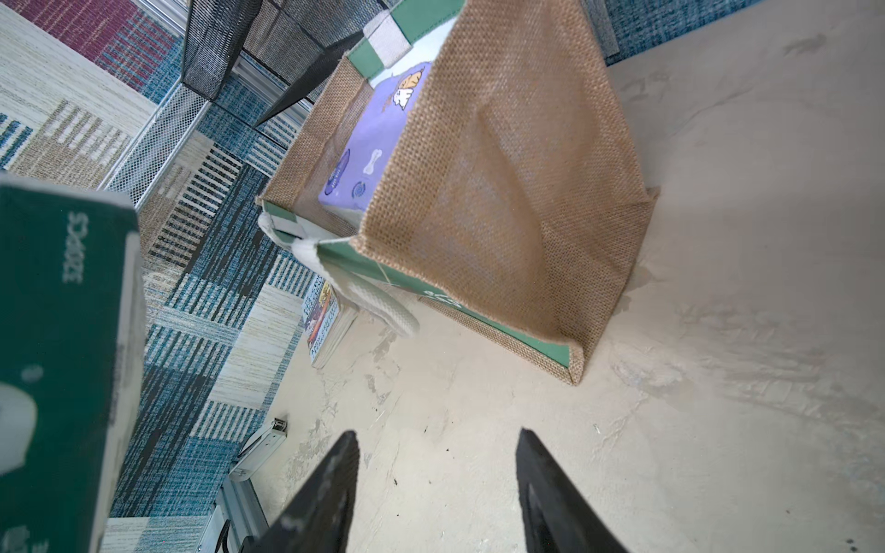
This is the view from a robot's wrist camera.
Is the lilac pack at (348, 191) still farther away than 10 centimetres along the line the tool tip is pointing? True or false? True.
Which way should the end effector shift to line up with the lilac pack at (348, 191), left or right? Left.
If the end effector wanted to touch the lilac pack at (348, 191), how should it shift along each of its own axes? Left: 8.0 centimetres; up: 2.7 centimetres; forward: 21.2 centimetres.
